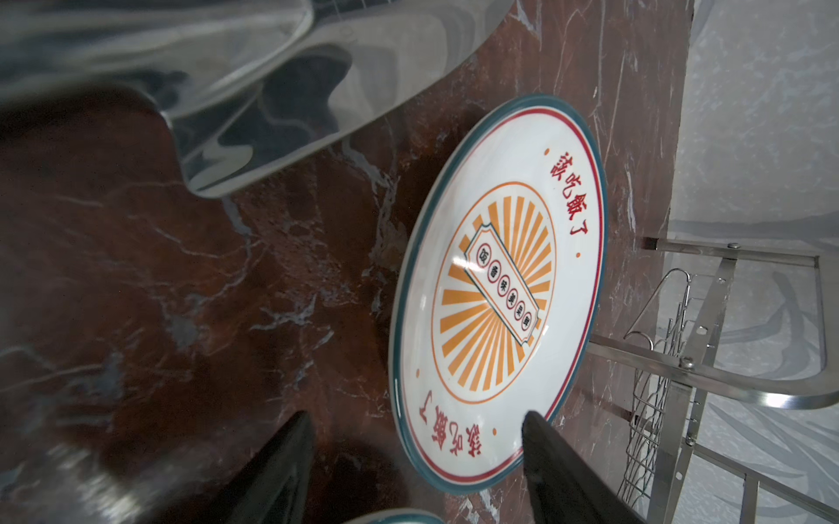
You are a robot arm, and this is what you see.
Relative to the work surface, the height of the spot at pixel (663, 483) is 8.0 centimetres.
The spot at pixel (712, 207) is 4.4 centimetres above the work surface.
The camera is 10.0 centimetres above the work surface.
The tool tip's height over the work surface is 3.8 centimetres.
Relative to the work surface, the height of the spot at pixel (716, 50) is 2.1 centimetres.
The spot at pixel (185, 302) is 0.0 centimetres above the work surface.
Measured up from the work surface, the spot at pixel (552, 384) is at 1.7 centimetres.
